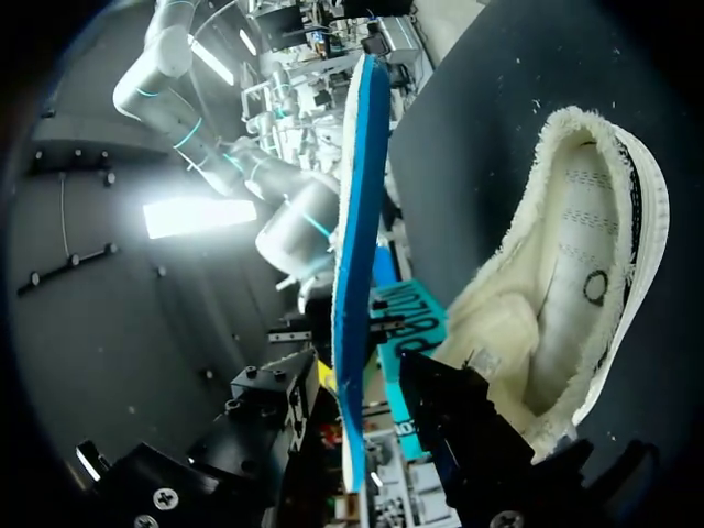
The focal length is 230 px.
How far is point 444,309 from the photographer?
46.5 centimetres

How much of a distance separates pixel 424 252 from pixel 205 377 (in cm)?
313.2

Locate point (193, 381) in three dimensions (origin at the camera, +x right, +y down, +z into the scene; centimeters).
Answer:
(-204.0, 137.6, 209.7)

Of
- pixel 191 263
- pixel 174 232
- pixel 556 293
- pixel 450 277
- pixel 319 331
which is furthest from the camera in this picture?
pixel 191 263

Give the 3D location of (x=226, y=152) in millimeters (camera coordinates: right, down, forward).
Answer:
(-350, -312, 488)

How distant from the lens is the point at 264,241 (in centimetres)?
35.3

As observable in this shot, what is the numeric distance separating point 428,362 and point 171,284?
3053 mm

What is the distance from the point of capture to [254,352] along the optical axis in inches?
137.06

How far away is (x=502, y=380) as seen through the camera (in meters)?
0.129

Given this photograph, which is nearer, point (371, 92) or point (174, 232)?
point (371, 92)

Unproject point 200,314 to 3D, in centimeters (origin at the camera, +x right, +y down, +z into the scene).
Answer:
(-208.3, 58.5, 253.8)

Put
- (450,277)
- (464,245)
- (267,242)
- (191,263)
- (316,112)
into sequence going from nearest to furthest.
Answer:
(464,245)
(267,242)
(450,277)
(191,263)
(316,112)

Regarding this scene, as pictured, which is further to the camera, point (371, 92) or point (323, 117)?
point (323, 117)

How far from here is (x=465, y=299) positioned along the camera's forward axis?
0.385ft

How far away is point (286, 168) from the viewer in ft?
1.332

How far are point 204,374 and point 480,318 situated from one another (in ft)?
10.772

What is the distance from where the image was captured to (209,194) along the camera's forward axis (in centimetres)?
295.3

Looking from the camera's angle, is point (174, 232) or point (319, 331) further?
point (174, 232)

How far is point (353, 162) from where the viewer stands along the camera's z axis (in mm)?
59

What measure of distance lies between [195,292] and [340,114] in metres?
3.469

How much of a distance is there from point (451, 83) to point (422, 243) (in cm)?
38.1

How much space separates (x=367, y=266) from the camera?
0.213ft

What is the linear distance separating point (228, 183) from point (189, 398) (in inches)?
111.85
